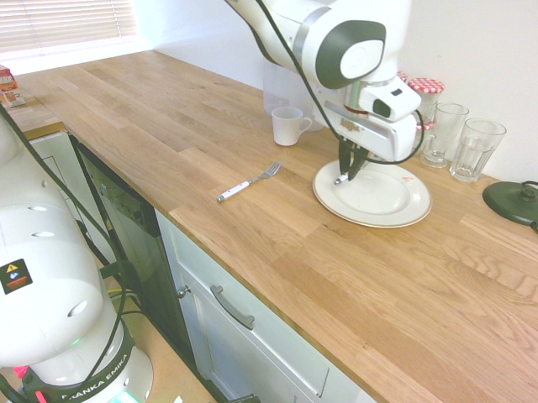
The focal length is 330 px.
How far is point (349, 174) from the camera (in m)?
0.65
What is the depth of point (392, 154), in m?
0.53
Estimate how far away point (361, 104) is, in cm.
50.6
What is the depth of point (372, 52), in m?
0.41
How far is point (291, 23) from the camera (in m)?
0.43
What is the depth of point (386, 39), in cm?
41.8
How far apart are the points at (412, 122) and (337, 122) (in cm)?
13.4
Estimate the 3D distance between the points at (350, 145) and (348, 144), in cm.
0.6
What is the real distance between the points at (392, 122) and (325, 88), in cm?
14.6
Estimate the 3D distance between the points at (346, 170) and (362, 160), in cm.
4.2
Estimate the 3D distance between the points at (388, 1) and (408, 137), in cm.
19.1
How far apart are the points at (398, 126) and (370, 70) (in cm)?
10.1
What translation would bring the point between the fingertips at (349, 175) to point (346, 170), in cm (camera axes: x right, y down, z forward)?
-0.7, -0.9, -0.7
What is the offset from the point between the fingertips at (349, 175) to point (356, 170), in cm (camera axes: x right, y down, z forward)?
0.7, -0.6, -2.6
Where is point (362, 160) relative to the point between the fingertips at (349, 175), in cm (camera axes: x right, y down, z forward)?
1.6, -2.4, -4.0
